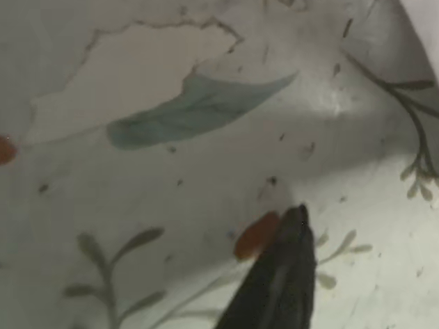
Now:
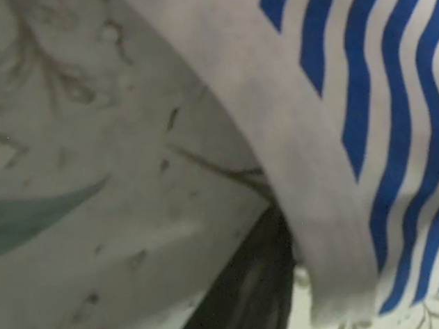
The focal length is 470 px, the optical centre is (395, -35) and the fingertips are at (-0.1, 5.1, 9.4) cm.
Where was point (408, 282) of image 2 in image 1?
out of view
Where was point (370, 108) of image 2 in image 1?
out of view
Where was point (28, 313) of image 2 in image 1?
[227, 185]
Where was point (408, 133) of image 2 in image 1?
out of view
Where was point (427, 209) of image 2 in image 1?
out of view
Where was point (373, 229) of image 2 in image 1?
out of view
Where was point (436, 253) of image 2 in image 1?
out of view
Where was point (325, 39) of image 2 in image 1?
out of view
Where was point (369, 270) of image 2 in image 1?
out of view
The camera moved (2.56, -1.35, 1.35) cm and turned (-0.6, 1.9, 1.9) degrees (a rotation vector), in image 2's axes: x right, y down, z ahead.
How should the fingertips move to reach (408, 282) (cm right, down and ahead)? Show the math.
In image 1: out of view, so can't triangulate
Depth by eye ≈ 10.3 cm
Right of the camera ≈ 0.3 cm
Down from the camera ≈ 6.5 cm
From the fingertips = (right, down, depth) − fingertips = (0.3, 6.5, 10.3) − (-0.1, 5.1, 9.4) = (0.4, 1.4, 0.9) cm
Between the fingers? maybe
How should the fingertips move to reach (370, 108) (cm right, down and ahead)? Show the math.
In image 1: out of view, so can't triangulate
Depth by eye ≈ 9.3 cm
Right of the camera ≈ -0.5 cm
Down from the camera ≈ 2.6 cm
From the fingertips = (right, down, depth) − fingertips = (-0.5, 2.6, 9.3) − (-0.1, 5.1, 9.4) = (-0.4, -2.5, -0.1) cm
Between the fingers? no
